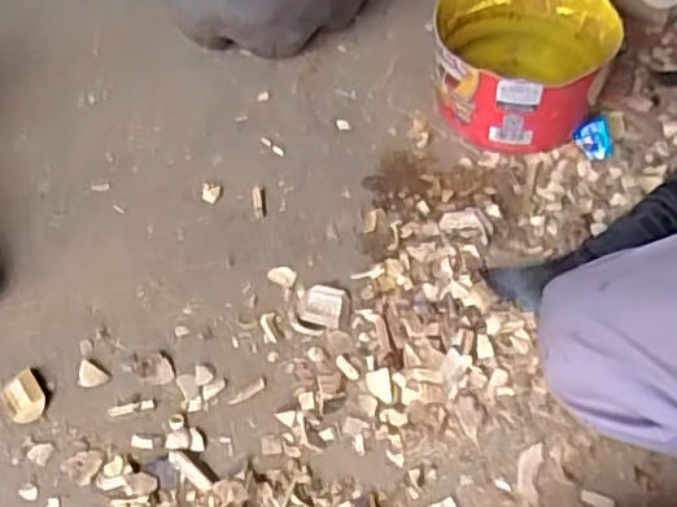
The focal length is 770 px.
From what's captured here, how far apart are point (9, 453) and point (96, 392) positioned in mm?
75

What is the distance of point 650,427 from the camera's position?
1.691ft

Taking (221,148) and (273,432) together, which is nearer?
(273,432)

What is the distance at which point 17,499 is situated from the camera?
1.774 feet

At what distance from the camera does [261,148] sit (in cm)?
71.4

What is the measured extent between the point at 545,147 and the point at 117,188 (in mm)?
388

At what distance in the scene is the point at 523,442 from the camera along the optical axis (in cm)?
56.7

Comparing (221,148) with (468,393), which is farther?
(221,148)

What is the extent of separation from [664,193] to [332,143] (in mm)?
282

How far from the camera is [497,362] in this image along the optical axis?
0.59m

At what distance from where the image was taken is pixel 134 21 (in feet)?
2.71

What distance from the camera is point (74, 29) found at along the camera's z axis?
0.81 metres

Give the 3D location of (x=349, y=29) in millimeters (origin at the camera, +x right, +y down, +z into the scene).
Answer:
(10, -231, 783)

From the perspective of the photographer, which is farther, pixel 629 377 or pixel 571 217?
pixel 571 217

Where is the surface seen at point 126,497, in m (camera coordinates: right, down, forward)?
(-0.150, 0.170, 0.539)

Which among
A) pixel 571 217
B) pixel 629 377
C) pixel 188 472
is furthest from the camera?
pixel 571 217

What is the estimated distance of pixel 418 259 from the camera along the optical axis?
0.65 metres

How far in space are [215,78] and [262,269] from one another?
0.760 ft

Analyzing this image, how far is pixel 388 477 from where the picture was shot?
1.820 feet

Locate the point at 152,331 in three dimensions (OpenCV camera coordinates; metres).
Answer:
(-0.152, 0.062, 0.616)

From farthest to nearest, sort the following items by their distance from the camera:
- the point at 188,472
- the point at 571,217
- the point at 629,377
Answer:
1. the point at 571,217
2. the point at 188,472
3. the point at 629,377

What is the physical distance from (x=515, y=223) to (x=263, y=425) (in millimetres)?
270

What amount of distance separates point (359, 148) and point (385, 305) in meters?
0.16
